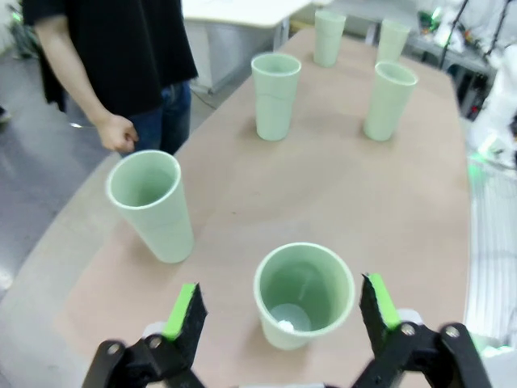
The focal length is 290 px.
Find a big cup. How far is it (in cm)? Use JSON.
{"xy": [283, 76], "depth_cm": 45.7}
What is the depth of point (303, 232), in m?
0.464
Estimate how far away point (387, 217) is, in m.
0.484
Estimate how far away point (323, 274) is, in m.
0.292
